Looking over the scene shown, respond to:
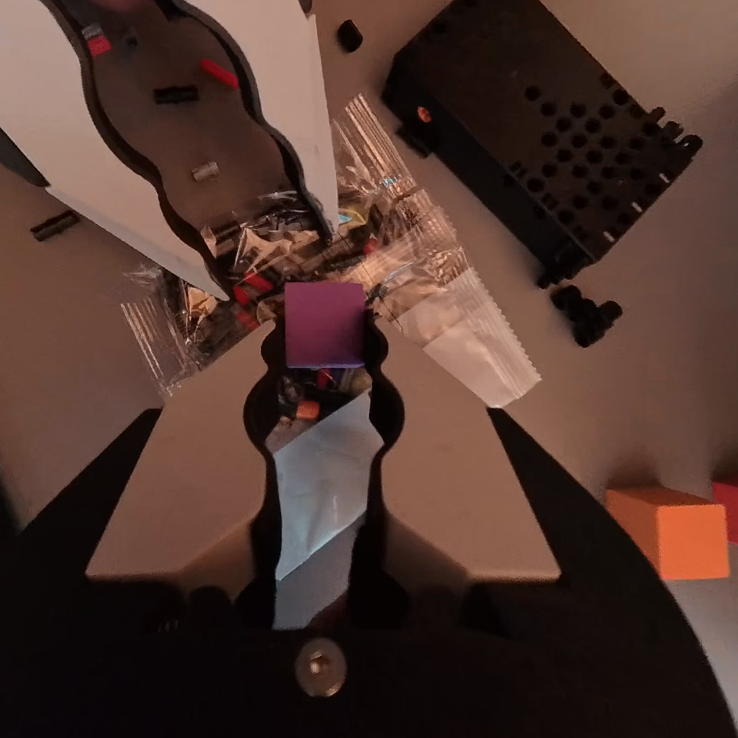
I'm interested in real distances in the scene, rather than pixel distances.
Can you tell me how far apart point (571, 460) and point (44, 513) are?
182 mm

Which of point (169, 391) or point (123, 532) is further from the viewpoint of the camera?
point (169, 391)

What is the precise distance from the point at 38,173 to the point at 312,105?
0.239 ft

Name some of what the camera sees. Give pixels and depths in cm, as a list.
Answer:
- black perforated plate (539, 156): 16.6 cm
- small purple block (324, 326): 13.4 cm

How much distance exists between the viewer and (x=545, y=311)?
0.624ft

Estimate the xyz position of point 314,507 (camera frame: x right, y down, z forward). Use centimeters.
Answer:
(-2.2, 5.3, 16.7)

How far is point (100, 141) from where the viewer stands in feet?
0.333

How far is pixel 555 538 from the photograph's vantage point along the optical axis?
0.236 ft

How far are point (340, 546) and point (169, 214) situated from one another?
0.132 m

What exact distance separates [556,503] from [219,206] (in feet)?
0.505

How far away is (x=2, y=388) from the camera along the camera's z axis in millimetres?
149

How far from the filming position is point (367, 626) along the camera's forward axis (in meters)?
0.168

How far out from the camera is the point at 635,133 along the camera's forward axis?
0.566 feet

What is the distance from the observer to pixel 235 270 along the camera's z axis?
0.162 meters

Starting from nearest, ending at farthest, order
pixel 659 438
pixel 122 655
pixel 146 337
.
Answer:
pixel 122 655
pixel 146 337
pixel 659 438

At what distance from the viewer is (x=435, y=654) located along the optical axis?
5.2 cm

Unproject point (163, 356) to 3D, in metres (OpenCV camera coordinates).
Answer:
(-0.079, -0.005, 0.160)

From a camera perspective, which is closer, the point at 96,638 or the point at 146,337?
the point at 96,638
